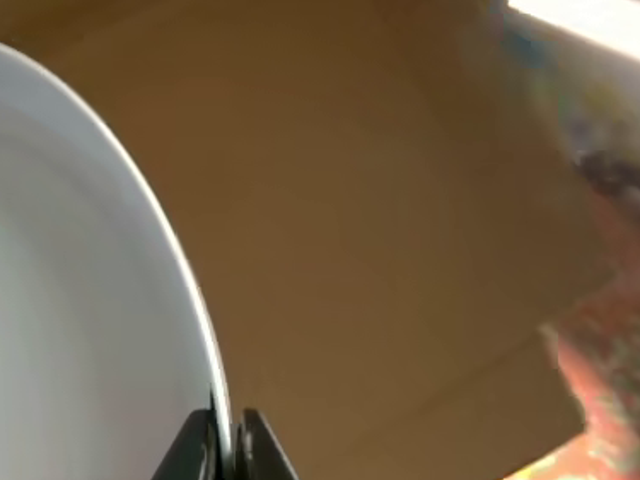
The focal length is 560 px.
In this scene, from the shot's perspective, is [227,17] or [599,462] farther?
[599,462]

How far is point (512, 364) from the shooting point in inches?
29.38

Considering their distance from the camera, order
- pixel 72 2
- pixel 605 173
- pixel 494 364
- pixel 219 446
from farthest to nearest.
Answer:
pixel 605 173 → pixel 494 364 → pixel 72 2 → pixel 219 446

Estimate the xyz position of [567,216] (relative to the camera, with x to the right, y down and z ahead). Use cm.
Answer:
(30.7, -3.0, 75.4)

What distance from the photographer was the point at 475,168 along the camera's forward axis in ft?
2.396

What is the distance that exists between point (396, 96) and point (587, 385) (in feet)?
6.176

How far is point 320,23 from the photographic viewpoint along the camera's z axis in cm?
70.1

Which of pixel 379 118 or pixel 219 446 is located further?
pixel 379 118

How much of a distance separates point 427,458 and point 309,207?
355 mm

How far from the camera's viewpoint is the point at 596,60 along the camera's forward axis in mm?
2033

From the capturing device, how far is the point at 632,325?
2236 mm

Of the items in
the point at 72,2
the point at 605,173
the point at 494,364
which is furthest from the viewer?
the point at 605,173

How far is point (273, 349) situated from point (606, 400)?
1932 millimetres

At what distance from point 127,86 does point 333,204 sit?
0.304 metres

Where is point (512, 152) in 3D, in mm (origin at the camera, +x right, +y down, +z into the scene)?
(237, -109, 738)

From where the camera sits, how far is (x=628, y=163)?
2.089 meters

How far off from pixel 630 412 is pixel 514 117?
1914mm

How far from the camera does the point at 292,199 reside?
0.699 metres

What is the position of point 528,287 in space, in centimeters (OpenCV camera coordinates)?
(25.8, 6.1, 74.7)

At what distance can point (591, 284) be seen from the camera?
2.505 ft

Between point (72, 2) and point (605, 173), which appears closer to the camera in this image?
point (72, 2)

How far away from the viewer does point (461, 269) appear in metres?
0.731

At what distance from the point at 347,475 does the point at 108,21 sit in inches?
25.98
